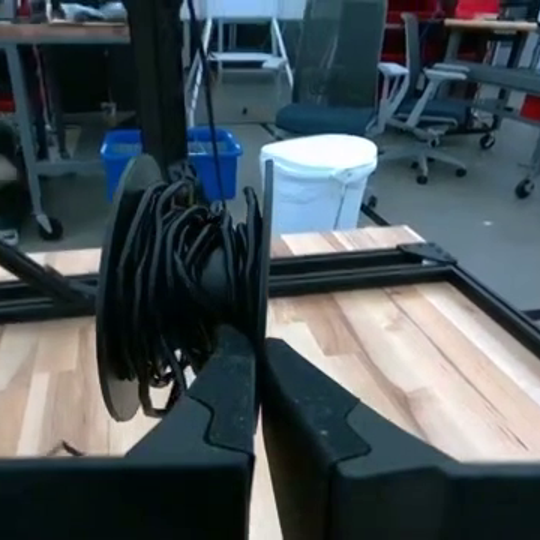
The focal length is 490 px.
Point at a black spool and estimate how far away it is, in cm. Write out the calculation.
Location: (183, 270)
Opposite edges: (100, 286), (266, 295)
Span in the image = sqrt((266 - 100)**2 + (295 - 286)**2) = 166 px
Real span ~ 4.1 cm
Depth = focal length * real span / span in the image = 490 * 4.1 / 166 = 12.1 cm
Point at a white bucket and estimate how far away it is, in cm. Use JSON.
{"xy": [323, 164], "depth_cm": 165.6}
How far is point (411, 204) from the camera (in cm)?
296.8
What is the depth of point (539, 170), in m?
3.087
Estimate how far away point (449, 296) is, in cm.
62.9
